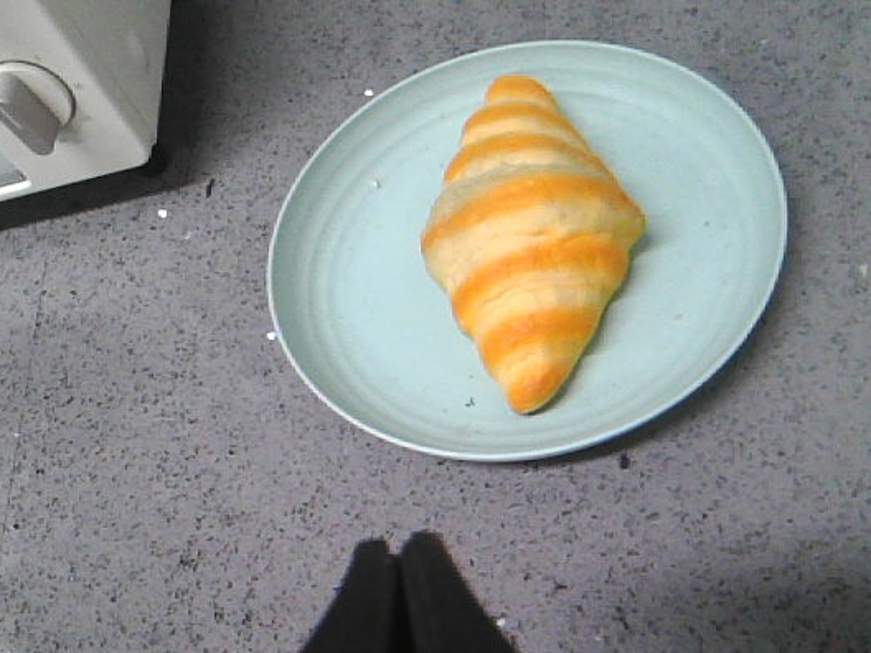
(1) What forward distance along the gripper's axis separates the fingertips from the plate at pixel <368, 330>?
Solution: 22.9 cm
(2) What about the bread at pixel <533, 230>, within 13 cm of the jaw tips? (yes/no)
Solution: no
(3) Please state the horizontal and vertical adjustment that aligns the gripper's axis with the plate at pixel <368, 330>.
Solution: left: 1.3 cm / down: 3.0 cm
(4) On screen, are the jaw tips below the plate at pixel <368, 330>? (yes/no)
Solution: yes
